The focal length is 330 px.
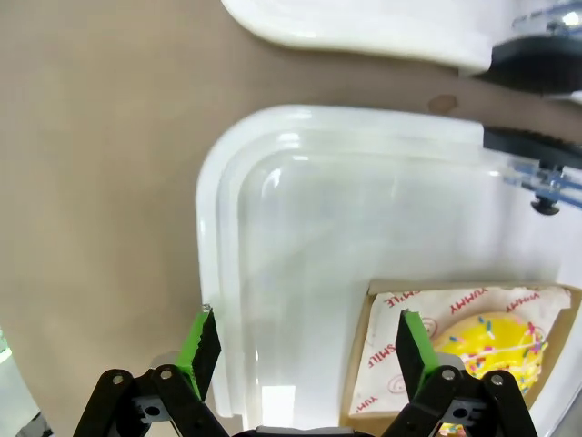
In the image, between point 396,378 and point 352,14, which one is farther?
point 396,378

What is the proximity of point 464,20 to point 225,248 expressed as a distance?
0.527 ft

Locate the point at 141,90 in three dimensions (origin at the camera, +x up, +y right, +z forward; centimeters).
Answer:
(7.3, -8.1, 15.5)

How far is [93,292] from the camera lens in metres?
0.19

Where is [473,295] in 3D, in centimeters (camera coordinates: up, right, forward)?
(-4.1, 10.7, 17.1)

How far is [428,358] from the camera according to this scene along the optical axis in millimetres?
100

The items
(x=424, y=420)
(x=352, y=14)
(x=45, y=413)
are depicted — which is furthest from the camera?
(x=45, y=413)

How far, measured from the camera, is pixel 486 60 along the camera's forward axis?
117mm

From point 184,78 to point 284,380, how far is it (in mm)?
185

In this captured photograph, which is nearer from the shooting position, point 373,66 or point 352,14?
point 352,14

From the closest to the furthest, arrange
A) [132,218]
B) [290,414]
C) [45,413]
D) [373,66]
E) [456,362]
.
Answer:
[456,362]
[373,66]
[132,218]
[290,414]
[45,413]

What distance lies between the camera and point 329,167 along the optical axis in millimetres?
151

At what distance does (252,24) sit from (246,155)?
0.191ft

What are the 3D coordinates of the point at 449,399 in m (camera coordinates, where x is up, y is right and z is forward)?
(-0.049, 0.045, 0.077)

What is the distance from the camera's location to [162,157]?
16.5 cm

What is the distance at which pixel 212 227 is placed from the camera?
14.7 centimetres

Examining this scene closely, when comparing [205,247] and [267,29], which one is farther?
[205,247]

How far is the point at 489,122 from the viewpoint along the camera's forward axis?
0.15 meters

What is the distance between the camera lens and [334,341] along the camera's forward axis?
7.23 inches

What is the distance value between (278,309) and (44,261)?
173mm

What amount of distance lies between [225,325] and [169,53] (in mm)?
147

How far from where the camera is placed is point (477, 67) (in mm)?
121

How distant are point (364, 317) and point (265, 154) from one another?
0.341 feet
